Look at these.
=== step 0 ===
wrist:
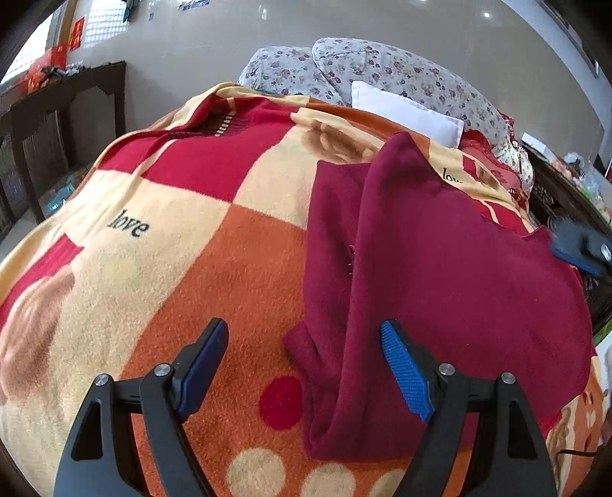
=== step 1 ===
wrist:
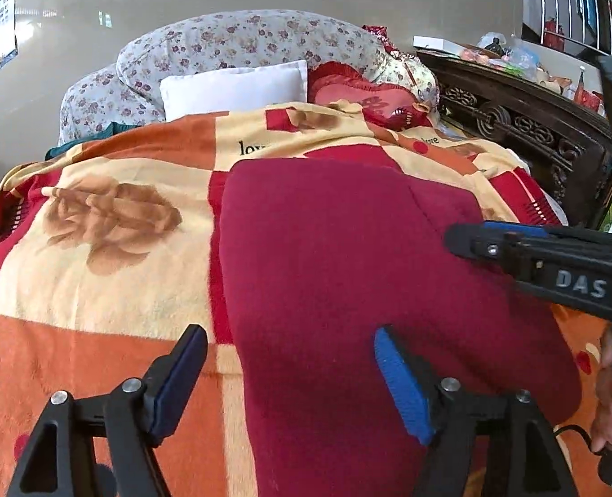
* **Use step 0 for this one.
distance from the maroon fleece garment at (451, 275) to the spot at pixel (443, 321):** 3.5 cm
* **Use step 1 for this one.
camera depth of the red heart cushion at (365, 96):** 71.4 cm
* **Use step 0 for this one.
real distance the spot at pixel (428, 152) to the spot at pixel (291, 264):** 39.3 cm
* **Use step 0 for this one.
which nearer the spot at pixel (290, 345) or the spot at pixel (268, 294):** the spot at pixel (290, 345)
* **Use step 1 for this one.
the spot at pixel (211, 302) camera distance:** 18.1 cm
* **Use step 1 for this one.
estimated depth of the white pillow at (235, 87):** 60.3 cm
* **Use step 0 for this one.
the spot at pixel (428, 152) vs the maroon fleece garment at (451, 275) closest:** the maroon fleece garment at (451, 275)
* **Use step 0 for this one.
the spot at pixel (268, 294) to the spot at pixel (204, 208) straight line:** 8.8 cm
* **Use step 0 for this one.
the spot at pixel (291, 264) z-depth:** 16.2 cm
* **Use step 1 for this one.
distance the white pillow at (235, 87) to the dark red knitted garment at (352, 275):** 66.0 cm
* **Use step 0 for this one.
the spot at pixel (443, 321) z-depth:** 12.5 cm
